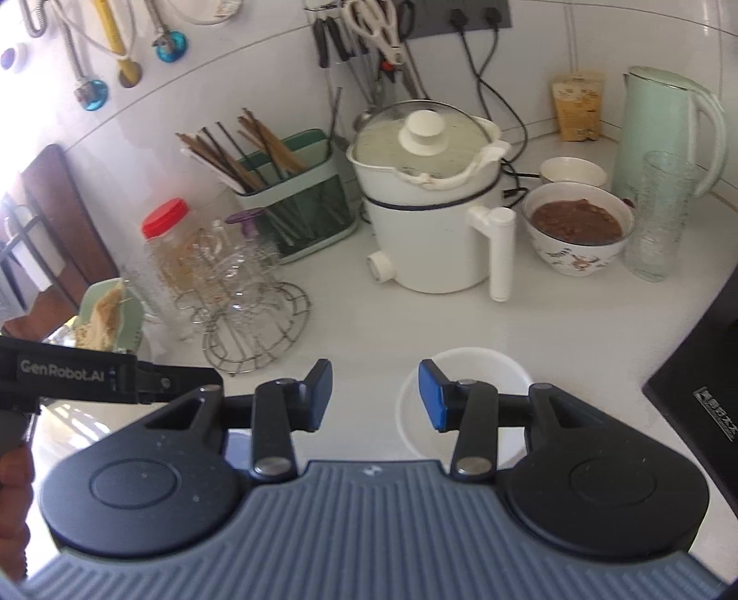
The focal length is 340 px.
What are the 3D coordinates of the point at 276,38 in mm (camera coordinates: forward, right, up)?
(427, -157, 396)

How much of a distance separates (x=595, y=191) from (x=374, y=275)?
0.335 metres

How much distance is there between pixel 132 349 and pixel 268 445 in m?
0.435

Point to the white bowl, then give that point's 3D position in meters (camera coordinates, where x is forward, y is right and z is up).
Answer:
[475,369], at (0.300, 0.093, -0.079)

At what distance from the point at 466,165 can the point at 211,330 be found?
416 millimetres

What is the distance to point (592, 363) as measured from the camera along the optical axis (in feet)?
0.973

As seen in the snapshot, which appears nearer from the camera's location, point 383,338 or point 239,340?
point 383,338

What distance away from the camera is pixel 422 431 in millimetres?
281

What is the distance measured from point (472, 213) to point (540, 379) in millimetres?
181

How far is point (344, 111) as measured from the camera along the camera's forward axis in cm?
52.3

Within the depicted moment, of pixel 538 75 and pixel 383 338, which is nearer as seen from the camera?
pixel 383 338

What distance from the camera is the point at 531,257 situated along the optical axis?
430 millimetres

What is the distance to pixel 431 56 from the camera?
20.48 inches

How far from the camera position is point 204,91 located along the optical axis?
43.6 cm

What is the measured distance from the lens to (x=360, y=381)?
0.357m

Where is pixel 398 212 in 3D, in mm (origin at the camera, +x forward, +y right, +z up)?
(347, 25, 75)

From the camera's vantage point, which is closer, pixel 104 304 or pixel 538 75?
pixel 104 304

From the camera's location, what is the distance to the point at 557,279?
0.391 metres
